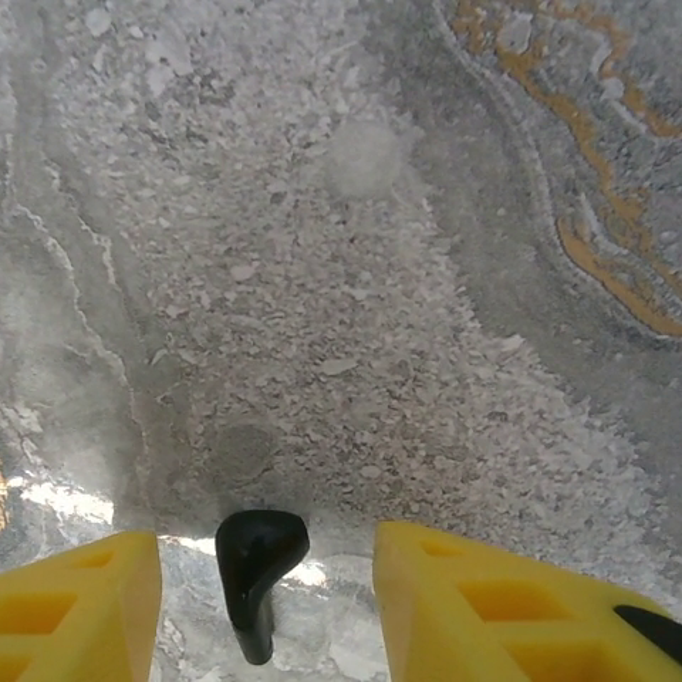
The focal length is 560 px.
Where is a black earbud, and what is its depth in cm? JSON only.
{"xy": [260, 543], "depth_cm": 9.5}
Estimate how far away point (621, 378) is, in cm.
9.3
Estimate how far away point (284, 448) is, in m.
0.100
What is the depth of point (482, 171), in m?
0.088
